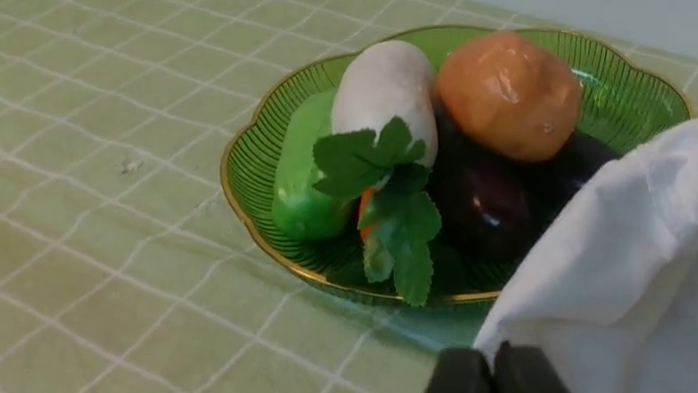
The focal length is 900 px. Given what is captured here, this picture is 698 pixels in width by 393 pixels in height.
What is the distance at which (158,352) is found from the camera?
1.410 ft

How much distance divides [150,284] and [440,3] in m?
0.34

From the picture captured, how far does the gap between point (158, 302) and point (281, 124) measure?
0.13 meters

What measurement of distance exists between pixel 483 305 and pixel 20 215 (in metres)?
0.27

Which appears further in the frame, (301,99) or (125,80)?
(125,80)

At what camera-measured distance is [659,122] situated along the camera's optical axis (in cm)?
47.9

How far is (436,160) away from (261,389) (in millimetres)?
133

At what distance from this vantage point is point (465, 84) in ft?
1.40

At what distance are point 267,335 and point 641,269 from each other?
0.18m

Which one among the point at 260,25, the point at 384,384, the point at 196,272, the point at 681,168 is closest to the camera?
the point at 681,168

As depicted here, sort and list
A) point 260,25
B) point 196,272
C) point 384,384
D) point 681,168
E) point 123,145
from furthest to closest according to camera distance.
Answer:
point 260,25
point 123,145
point 196,272
point 384,384
point 681,168

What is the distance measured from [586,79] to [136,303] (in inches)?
11.14

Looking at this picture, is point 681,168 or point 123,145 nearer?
point 681,168

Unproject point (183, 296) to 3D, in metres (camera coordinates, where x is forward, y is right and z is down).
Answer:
(0.456, -0.080, 0.049)

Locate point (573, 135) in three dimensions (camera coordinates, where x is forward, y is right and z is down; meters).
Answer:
(0.443, 0.112, -0.031)

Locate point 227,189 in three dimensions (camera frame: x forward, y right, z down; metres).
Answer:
(0.461, -0.060, -0.004)

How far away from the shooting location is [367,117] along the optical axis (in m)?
0.41

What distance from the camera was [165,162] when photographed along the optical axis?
55.4cm

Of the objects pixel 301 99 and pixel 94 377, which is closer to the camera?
pixel 94 377

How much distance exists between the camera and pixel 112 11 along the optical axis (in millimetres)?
727

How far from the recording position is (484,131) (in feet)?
1.38

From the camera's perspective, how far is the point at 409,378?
1.304ft

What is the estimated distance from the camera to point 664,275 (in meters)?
0.39
